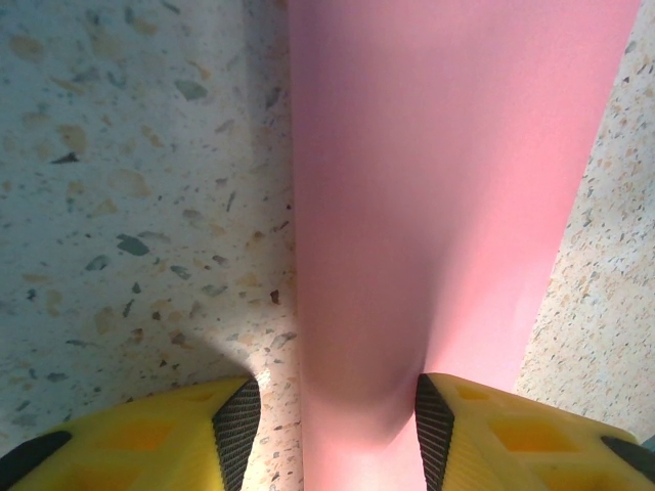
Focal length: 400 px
need distance pixel x=310, y=205 to the strip at pixel x=440, y=184
(1) 15 millimeters (2) 30 millimeters
Answer: 2
What's the camera depth reading for the strip at pixel x=440, y=184?
(1) 213 millimeters (2) 54 millimeters (3) 135 millimeters (4) 86 millimeters
Answer: 4
distance from camera to pixel x=193, y=384?
(1) 194 millimeters (2) 127 millimeters (3) 83 millimeters
Answer: 3
From the camera, how far is pixel x=432, y=277?
(1) 46 millimeters (2) 96 millimeters (3) 32 millimeters (4) 67 millimeters
Answer: 2
Distance of pixel x=384, y=362 from the lens?
(1) 99 millimeters (2) 167 millimeters (3) 279 millimeters
Answer: 1
What's the length of the vector from pixel x=432, y=277 to pixel x=384, y=362?
(1) 12 millimeters (2) 24 millimeters
Answer: 2
